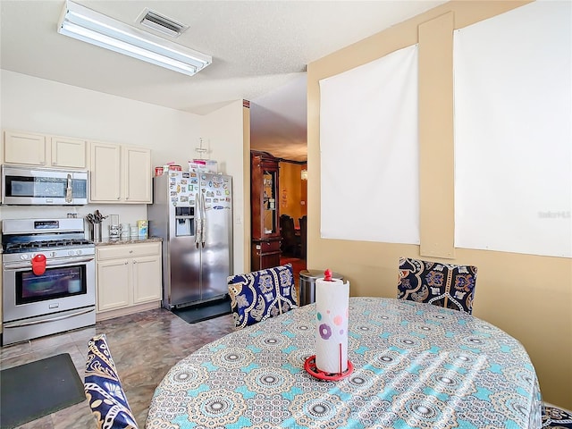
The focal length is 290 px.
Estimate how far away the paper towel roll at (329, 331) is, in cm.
96.8
